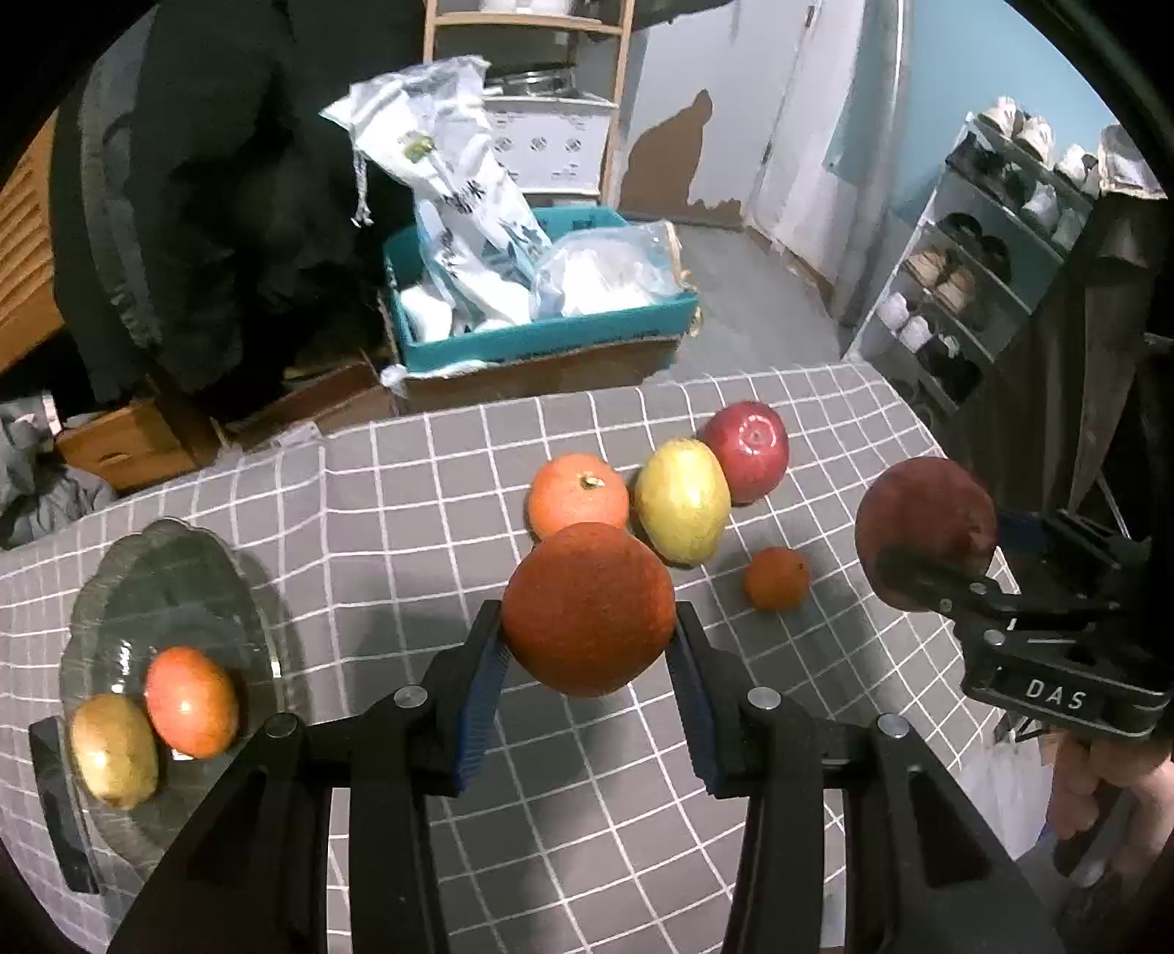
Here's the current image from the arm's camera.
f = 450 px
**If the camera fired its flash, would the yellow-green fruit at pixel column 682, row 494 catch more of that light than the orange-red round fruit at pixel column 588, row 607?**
No

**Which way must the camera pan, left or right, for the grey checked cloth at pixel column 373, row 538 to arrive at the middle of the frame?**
Left

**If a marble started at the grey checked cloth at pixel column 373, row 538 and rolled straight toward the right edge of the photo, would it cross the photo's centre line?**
Yes

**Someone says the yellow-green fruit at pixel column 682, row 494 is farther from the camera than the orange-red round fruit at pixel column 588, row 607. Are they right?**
Yes

